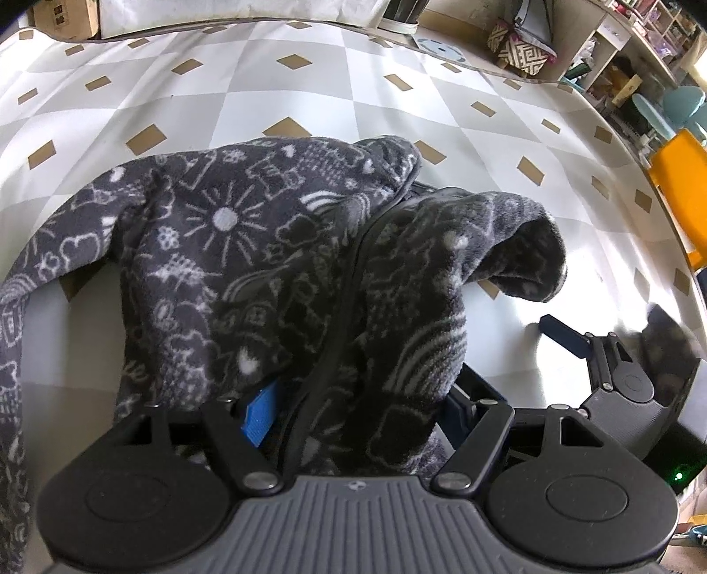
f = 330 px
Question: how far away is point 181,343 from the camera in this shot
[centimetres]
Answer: 14.5 centimetres

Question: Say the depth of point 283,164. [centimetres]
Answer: 20.6 centimetres

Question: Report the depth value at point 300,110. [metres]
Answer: 0.351 metres

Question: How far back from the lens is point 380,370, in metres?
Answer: 0.145 metres

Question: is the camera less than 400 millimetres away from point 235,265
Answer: Yes

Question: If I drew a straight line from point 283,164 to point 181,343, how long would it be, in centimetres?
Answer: 13.5 centimetres

